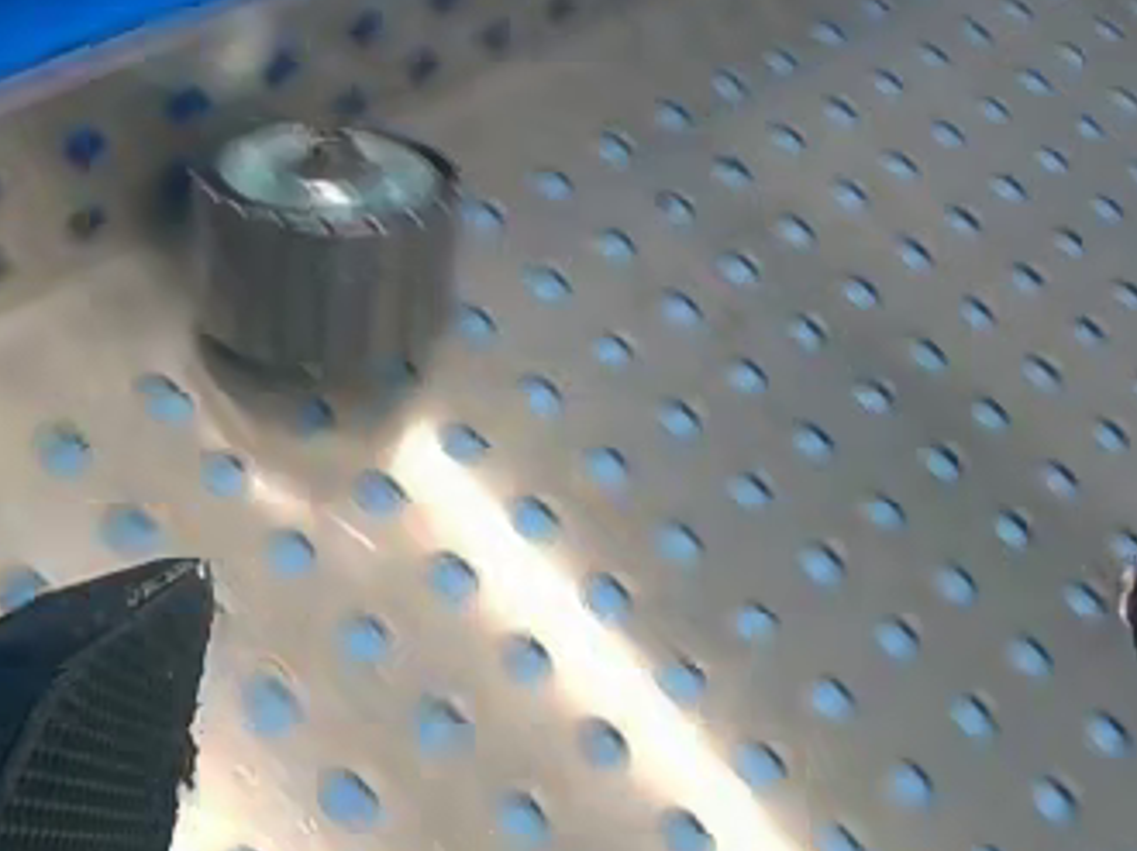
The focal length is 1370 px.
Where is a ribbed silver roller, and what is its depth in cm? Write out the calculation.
Pixel: (318, 222)
Edges: (199, 249), (450, 258)
Size in the image = sqrt((450 - 199)**2 + (258 - 249)**2) = 251 px
Actual size ~ 3.5 cm
Depth = focal length * actual size / size in the image = 1370 * 3.5 / 251 = 19.1 cm
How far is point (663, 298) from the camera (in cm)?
23.9
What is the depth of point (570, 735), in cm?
19.2
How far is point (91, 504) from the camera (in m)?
0.193
